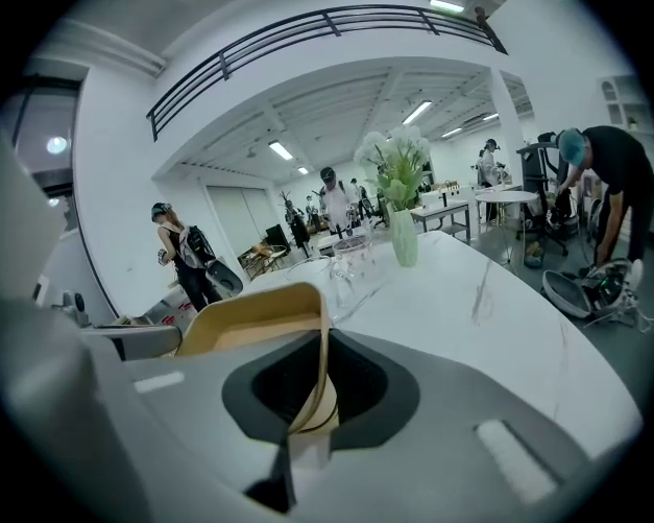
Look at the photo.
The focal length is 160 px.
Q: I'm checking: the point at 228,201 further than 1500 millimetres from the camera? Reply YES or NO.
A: YES.
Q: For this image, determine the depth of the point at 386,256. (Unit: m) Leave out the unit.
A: 0.413
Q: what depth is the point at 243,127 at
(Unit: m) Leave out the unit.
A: 1.885
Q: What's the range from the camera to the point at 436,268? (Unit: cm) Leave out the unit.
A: 28.4
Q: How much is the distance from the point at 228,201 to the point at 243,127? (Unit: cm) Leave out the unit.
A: 189.5
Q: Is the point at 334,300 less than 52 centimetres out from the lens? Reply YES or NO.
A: YES.
